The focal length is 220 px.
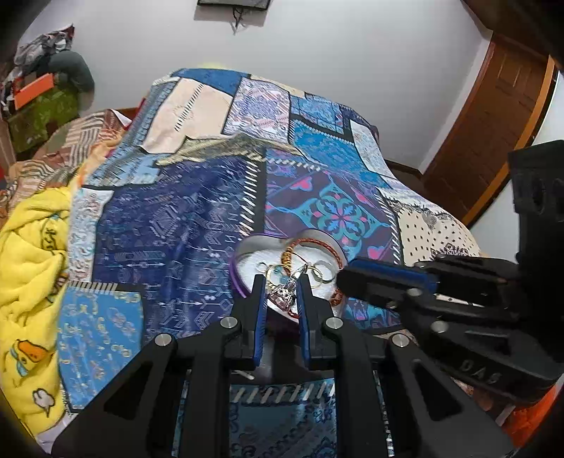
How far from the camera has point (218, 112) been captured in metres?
0.478

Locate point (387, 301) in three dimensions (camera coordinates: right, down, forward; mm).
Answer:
(53, 38, 97)

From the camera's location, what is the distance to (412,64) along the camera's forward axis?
1.058 m

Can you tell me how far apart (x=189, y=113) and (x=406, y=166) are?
213.8cm

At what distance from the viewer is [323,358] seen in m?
0.066

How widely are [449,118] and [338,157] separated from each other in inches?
75.68

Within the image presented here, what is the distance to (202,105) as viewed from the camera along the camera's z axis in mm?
454

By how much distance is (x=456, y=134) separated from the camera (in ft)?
4.610

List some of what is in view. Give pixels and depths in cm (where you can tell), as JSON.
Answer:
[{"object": "small silver pendant", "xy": [282, 294], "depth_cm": 15.0}, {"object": "heart-shaped tin", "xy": [235, 278], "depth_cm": 14.8}, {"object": "yellow blanket", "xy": [31, 246]}, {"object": "dark wooden door", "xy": [494, 130]}]

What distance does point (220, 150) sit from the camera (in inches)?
12.63

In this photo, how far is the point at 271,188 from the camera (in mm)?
250

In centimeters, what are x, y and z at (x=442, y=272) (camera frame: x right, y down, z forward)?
(10.8, 3.1, 11.6)

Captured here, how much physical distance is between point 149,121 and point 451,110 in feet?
7.668

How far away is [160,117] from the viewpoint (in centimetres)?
36.9

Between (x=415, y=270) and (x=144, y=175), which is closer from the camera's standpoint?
(x=415, y=270)

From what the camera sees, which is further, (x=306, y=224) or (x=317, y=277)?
(x=306, y=224)

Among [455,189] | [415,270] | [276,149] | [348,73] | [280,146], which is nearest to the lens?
[415,270]

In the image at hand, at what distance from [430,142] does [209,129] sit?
84.86 inches
